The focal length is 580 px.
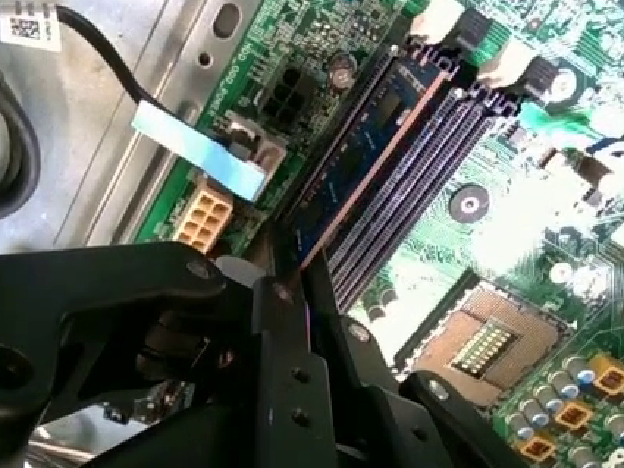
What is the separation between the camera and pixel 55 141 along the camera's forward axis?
6.58 inches

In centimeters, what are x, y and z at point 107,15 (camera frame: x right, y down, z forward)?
(-5.5, -5.9, 15.4)

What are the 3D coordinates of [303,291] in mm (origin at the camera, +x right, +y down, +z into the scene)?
(-2, 13, 132)

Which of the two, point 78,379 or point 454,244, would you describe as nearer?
point 78,379

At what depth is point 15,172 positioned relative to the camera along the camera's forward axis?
0.164 m

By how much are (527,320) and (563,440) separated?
6.4 centimetres

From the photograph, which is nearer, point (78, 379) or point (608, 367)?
point (78, 379)

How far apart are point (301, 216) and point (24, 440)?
0.310ft

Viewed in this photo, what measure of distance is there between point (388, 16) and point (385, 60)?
0.036ft

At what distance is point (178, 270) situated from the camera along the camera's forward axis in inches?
4.12

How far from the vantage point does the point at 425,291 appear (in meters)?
0.187

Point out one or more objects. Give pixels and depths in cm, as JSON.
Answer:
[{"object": "ram", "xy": [358, 153], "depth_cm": 13.4}]

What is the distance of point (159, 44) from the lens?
15.8 centimetres

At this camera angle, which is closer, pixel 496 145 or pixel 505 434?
pixel 496 145

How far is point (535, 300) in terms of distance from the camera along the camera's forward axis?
7.58 inches

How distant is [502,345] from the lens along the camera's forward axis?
199 mm

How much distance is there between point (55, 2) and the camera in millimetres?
151

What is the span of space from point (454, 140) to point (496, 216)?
0.032 m
